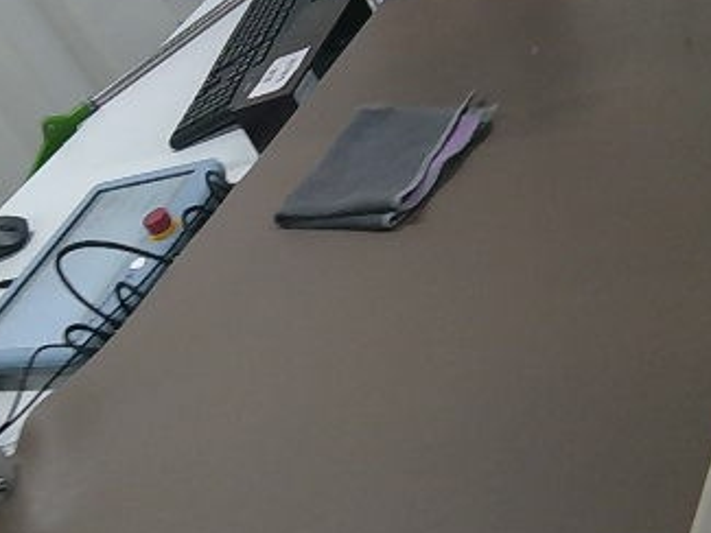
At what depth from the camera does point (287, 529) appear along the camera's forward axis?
486 millimetres

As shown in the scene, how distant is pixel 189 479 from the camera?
547mm

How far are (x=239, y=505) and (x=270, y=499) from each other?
0.059 ft

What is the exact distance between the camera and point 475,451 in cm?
47.8

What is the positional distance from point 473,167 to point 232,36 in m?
0.808

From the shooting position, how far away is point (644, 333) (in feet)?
1.629

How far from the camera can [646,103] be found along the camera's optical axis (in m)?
0.666

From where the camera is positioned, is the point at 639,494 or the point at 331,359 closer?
the point at 639,494

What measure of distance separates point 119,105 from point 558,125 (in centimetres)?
94.2

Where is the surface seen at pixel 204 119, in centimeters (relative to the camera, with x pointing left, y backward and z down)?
(17.5, -117.1, -17.2)

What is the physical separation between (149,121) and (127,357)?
0.737m

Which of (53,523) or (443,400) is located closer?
(443,400)

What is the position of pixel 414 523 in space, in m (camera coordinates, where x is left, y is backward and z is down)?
(-0.026, -0.458, 0.114)

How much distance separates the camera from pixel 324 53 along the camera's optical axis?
1135 millimetres

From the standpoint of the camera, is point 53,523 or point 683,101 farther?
point 683,101

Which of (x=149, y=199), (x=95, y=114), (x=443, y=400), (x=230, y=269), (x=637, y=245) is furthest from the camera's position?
(x=95, y=114)

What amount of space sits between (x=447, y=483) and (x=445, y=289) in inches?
5.94

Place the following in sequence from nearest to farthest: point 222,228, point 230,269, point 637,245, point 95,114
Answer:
1. point 637,245
2. point 230,269
3. point 222,228
4. point 95,114

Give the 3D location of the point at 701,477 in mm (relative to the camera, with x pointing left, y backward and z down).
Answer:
(-134, -417, 83)

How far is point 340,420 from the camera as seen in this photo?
1.760ft

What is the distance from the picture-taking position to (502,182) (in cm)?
66.4

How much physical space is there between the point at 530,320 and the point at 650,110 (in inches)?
7.67

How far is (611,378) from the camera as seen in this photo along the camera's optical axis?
0.481m
